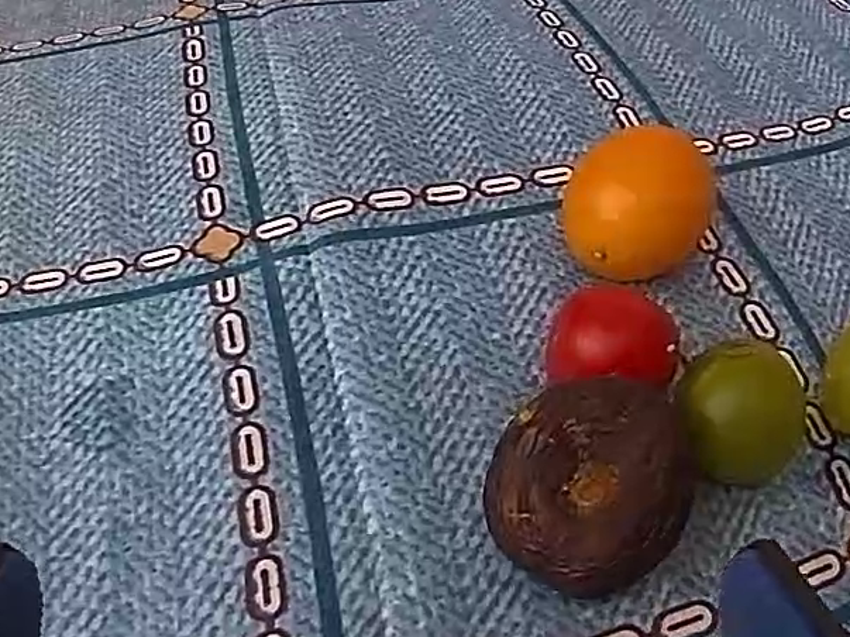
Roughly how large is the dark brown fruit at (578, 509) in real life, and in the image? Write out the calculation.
Actual size ~ 4.0 cm
Edges: (543, 580), (641, 385)
Size in the image = sqrt((641 - 543)**2 + (580 - 385)**2) = 218 px
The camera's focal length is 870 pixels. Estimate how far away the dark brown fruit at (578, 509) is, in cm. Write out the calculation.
Distance from the camera = focal length * actual size / size in the image = 870 * 4.0 / 218 = 16.0 cm
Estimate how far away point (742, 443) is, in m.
0.158
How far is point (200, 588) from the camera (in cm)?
16.0
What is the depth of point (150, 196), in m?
0.237
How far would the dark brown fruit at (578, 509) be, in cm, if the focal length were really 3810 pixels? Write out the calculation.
Distance from the camera = focal length * actual size / size in the image = 3810 * 4.0 / 218 = 69.9 cm
